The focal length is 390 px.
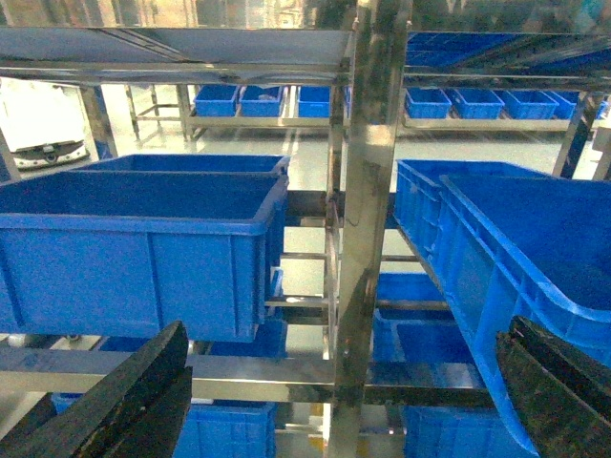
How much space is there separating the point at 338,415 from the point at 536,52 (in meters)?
0.491

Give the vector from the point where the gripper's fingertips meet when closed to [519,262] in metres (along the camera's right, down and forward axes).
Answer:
(0.185, 0.001, 0.262)

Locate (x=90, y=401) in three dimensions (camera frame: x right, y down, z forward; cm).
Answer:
(-4.1, 3.0, 7.0)

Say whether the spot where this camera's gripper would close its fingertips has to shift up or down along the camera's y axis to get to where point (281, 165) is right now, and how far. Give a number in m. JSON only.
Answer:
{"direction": "up", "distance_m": 0.192}

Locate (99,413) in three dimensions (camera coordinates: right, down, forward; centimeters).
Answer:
(-3.7, 3.1, 6.7)

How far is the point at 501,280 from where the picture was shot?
0.411 m

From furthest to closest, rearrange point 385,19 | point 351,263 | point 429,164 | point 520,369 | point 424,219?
point 429,164 → point 424,219 → point 351,263 → point 385,19 → point 520,369

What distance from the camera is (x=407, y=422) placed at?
778 millimetres

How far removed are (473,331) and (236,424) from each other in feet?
1.561

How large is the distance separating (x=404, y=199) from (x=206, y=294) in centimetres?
64.3

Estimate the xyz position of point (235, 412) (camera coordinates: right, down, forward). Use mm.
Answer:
(-146, 325, 714)

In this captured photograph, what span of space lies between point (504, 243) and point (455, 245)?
0.170 m

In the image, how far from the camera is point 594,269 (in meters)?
0.698

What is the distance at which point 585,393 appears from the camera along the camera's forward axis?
0.074m

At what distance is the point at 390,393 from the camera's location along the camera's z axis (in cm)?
46.7

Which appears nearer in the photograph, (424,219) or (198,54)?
(198,54)

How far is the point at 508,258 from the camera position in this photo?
0.393 m

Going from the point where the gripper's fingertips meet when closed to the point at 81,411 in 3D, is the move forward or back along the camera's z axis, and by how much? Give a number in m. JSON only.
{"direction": "back", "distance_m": 0.032}

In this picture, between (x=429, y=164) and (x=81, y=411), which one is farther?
(x=429, y=164)

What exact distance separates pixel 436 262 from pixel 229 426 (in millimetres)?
489

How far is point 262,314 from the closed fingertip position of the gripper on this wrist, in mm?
446

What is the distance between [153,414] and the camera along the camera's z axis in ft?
0.268

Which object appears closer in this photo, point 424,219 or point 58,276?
point 58,276

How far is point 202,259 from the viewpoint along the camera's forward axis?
1.534ft

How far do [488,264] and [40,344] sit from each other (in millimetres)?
606

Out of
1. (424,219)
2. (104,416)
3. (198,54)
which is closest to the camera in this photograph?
(104,416)

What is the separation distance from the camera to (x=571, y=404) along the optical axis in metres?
0.078
